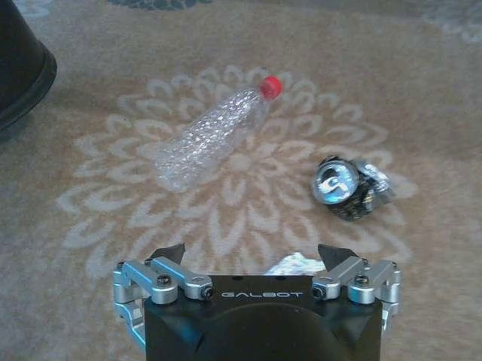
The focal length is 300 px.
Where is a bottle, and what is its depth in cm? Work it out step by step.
Position in the image: (194, 153)
Endpoints: (158, 182), (281, 86)
Size in pixels = sqrt((281 - 158)^2 + (182 - 86)^2) = 156 px
Real size: about 22.8 cm
Distance = focal length * real size / size in pixels = 300 * 22.8 / 156 = 43.8 cm
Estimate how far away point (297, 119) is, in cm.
44.9
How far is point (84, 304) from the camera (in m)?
0.291
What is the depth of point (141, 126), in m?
0.432
